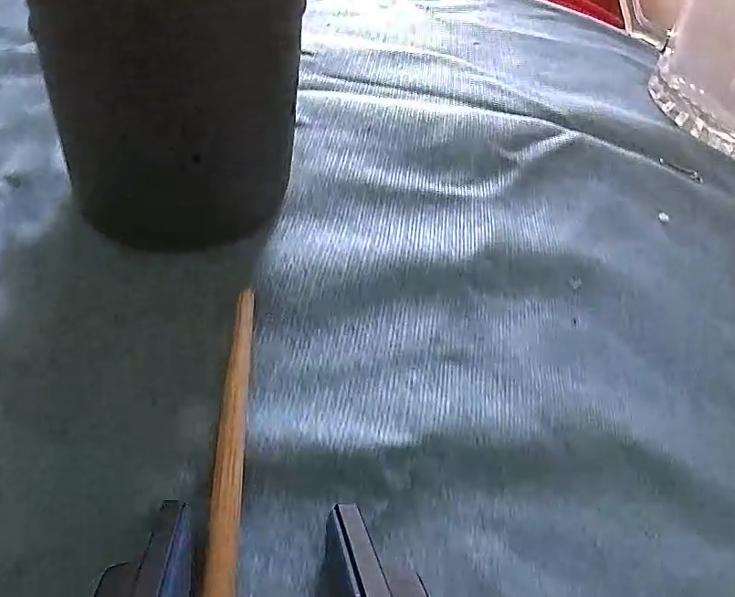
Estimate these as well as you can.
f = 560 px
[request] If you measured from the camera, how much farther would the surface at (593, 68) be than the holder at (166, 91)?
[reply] 19.1cm
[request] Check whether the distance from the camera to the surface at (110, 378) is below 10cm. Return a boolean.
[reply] false
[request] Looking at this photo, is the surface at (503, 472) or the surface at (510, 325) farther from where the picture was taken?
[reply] the surface at (510, 325)
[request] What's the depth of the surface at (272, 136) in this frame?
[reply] 15.6cm
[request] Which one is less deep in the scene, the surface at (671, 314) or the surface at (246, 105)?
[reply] the surface at (246, 105)
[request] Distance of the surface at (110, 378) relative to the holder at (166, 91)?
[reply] 7.6cm
